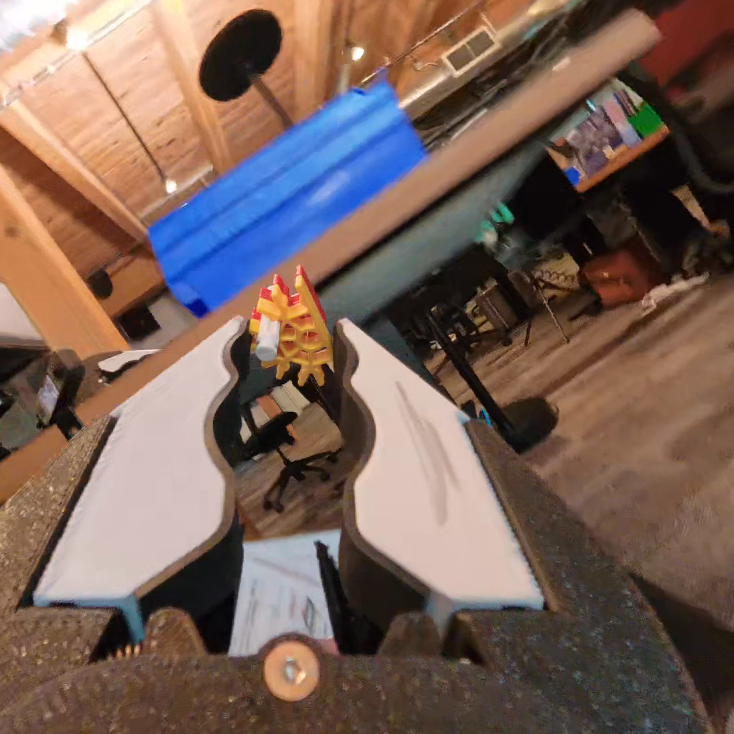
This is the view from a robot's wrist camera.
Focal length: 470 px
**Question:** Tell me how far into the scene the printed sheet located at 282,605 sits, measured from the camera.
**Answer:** 15.5 inches.

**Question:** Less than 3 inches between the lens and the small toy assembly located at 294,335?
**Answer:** Nope.

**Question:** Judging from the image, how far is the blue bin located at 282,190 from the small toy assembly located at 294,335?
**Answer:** 13.6 inches.

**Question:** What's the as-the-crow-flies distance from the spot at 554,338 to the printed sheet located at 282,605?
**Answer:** 116.2 inches.

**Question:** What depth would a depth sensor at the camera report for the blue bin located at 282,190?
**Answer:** 17.2 inches.

